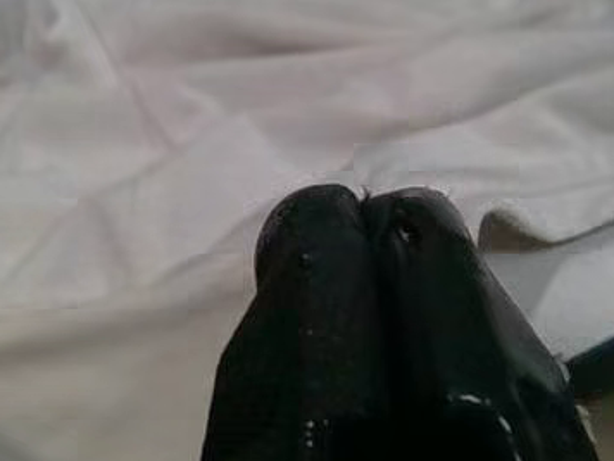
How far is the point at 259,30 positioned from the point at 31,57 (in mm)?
76

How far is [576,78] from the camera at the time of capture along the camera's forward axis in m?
0.174

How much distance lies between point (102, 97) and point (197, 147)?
47mm

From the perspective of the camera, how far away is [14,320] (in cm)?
15.6

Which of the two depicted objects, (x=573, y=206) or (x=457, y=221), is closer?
(x=457, y=221)

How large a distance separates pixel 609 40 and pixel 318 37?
0.273ft

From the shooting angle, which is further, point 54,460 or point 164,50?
point 164,50

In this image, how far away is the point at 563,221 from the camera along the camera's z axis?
153 mm

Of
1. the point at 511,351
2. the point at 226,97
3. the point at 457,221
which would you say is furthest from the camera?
the point at 226,97

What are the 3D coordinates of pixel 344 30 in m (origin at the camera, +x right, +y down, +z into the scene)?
(0.012, -0.061, 0.211)

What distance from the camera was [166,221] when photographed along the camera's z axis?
17.1 cm

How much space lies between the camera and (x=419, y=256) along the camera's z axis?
74mm

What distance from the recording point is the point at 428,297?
6.8 cm

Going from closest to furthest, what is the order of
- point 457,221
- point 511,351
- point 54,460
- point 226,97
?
point 511,351
point 457,221
point 54,460
point 226,97

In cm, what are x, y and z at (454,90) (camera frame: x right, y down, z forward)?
(3.9, -3.7, 18.2)

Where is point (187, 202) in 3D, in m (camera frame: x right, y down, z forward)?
(-0.030, -0.007, 0.174)

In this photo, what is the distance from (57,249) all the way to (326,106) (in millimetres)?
80

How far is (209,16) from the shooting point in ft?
0.727

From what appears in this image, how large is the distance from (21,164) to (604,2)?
17.9 centimetres

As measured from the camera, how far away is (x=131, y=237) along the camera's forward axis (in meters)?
0.170

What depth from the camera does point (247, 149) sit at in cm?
18.6

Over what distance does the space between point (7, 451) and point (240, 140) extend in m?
0.092
